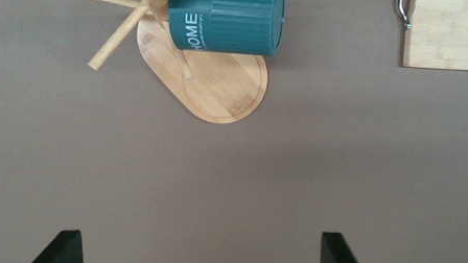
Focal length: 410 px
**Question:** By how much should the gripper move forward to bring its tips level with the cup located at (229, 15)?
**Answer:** about 207 millimeters

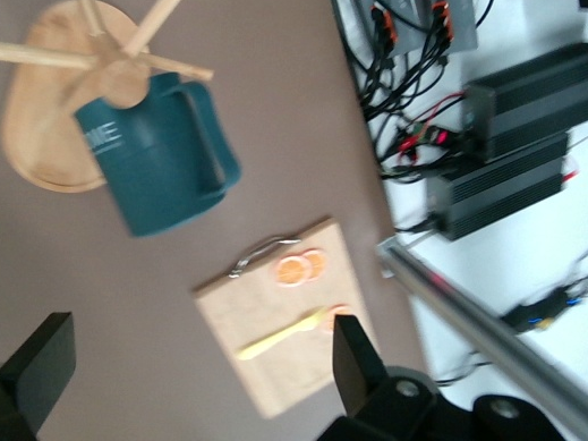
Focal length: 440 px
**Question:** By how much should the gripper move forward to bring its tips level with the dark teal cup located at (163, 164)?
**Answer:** about 119 millimeters

